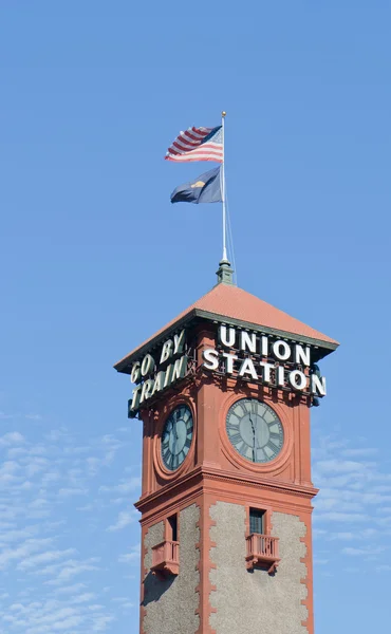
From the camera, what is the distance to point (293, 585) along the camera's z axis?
7975 cm

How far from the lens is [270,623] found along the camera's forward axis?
78188mm

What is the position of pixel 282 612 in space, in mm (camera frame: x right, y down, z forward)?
(3808, 12900, 78812)

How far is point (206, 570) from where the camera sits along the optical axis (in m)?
77.8

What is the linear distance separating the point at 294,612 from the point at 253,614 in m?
2.23

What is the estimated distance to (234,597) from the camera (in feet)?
256

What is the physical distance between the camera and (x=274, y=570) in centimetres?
7944

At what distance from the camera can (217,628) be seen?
76.8 m

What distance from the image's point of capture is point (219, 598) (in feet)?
254

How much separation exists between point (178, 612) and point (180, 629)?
2.82ft

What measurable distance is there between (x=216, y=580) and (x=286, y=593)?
359cm

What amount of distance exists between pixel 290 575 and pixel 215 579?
3966 mm

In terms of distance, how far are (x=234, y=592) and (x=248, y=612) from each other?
42.0 inches

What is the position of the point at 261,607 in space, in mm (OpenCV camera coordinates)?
(2866, 12589, 78312)

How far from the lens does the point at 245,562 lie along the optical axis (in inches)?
3110

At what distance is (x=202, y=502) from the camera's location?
79.4 meters

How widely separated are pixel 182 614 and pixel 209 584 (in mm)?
2152

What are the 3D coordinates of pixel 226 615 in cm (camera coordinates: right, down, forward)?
(133, 1278, 7725)
